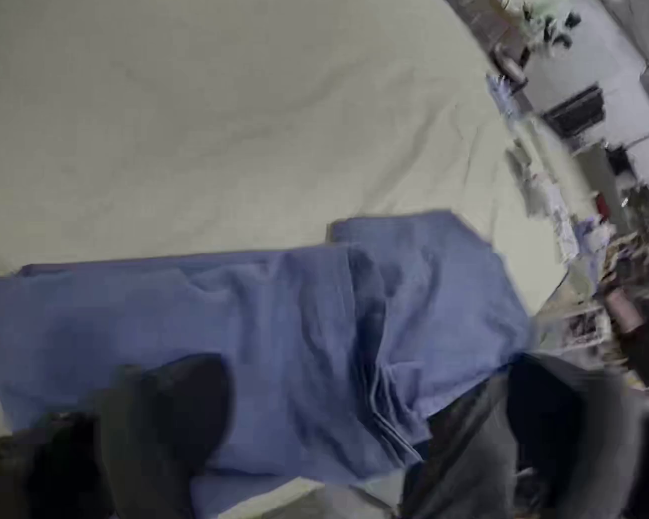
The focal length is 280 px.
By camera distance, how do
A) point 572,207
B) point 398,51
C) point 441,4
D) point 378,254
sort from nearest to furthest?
point 378,254 → point 398,51 → point 441,4 → point 572,207

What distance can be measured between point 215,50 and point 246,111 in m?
0.068

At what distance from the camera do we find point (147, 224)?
0.140 m

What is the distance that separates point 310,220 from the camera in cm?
19.5

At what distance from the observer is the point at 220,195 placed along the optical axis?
165mm

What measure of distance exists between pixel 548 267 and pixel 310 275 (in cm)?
51.9

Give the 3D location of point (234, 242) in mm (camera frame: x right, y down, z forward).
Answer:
(-54, -9, 165)

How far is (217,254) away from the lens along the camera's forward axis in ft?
0.514

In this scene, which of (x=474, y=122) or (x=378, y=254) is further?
(x=474, y=122)

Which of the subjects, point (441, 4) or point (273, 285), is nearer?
point (273, 285)

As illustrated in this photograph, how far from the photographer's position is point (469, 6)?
3259 mm

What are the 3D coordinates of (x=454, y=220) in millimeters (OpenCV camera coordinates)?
(136, -39, 274)

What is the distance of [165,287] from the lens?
5.46 inches

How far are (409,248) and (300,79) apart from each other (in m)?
0.177

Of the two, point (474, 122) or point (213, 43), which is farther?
point (474, 122)

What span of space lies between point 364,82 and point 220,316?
0.268 meters

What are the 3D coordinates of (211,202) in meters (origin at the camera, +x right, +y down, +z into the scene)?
(-0.069, -0.033, 0.162)

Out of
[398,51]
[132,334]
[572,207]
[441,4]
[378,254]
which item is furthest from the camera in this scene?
[572,207]

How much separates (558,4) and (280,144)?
524.6 cm

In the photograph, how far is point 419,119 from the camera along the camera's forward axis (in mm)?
302

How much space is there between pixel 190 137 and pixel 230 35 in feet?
0.388

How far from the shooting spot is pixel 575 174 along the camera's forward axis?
1766 mm

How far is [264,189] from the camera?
0.182 m
